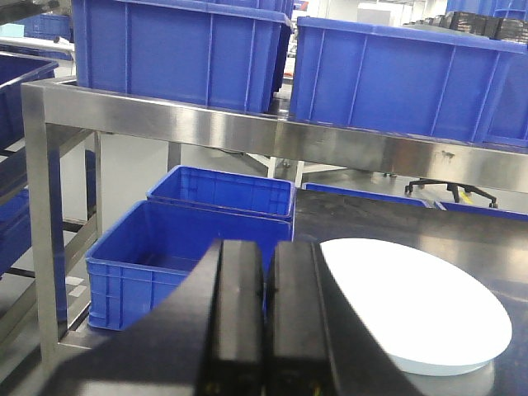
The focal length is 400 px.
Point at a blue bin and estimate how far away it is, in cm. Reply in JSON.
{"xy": [199, 53], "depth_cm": 62.4}
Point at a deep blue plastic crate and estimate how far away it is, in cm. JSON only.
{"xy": [191, 187], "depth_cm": 144.9}
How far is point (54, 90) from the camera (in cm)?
61.8
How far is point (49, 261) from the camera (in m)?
0.740
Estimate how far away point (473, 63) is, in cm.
60.4
